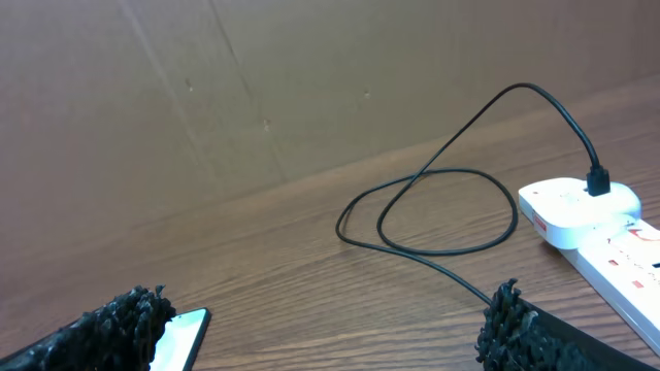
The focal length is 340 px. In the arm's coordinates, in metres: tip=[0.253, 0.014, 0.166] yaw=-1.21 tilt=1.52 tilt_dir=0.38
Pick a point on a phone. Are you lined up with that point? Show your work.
Phone: pixel (177, 345)
Where the gripper would land if lowered vertically: below the image
Gap right in the image ~ -0.230 m
Gap up in the image ~ 0.165 m
Image right, in the arm's axes = (cos(yaw), sin(yaw)) = (cos(-1.21), sin(-1.21)) = (0.353, -0.936)
Image up, in the arm's axes = (-sin(yaw), cos(yaw)) = (0.936, 0.353)
Move = gap right * image right + gap up * image up = -0.230 * (0.353, -0.936) + 0.165 * (0.936, 0.353) = (0.073, 0.274) m
New position = tip + move = (0.253, 0.014) + (0.073, 0.274) = (0.326, 0.288) m
Length of the move = sqrt(0.073**2 + 0.274**2) = 0.284 m
Lined up (within 0.02 m)? 0.284 >= 0.02, so no
